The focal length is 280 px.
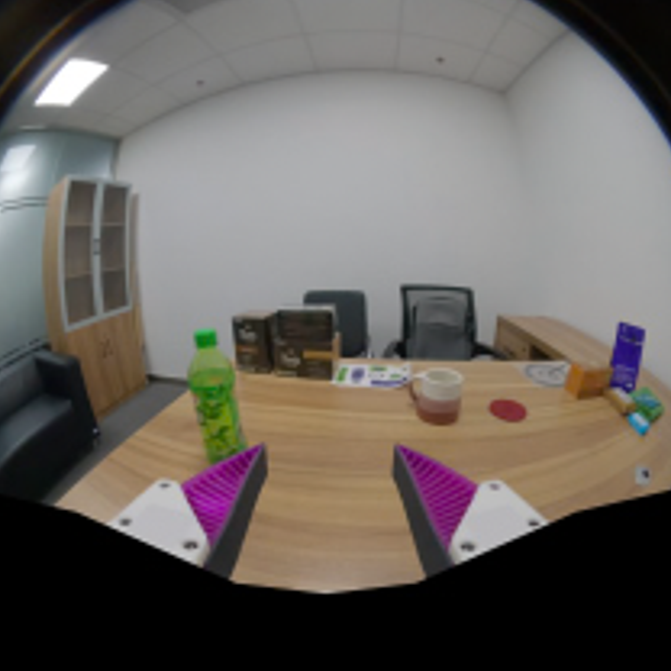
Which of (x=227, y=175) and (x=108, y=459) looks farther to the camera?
(x=227, y=175)

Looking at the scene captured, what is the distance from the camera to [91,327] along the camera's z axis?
154.5cm

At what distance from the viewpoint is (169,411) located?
0.501m

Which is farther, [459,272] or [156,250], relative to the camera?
[156,250]

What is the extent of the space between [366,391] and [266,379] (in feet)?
0.810

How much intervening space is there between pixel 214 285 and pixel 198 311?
10.52 inches

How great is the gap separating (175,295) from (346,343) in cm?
150.2

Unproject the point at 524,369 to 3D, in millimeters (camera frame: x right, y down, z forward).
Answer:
(544, 96, 673)

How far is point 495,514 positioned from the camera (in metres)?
0.068

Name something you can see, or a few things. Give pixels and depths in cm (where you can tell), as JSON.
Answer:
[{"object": "cabinet", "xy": [95, 275], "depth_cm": 152.2}, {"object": "wooden table", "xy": [327, 462], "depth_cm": 38.0}, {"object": "small cup-like container", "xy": [440, 395], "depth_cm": 45.1}, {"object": "green bottle", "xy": [211, 398], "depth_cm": 32.9}, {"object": "purple box", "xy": [627, 356]}, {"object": "red coaster", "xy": [508, 408], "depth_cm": 48.5}]

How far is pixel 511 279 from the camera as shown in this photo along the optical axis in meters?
1.696

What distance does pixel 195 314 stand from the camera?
207.6 cm

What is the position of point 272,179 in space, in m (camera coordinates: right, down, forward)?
(-0.434, -1.101, 1.728)

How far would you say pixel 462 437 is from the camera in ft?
1.374

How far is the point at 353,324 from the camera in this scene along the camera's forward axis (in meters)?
1.615

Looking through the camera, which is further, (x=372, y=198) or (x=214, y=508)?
(x=372, y=198)

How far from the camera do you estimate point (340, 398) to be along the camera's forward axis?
22.78 inches

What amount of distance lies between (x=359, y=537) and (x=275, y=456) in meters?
0.188
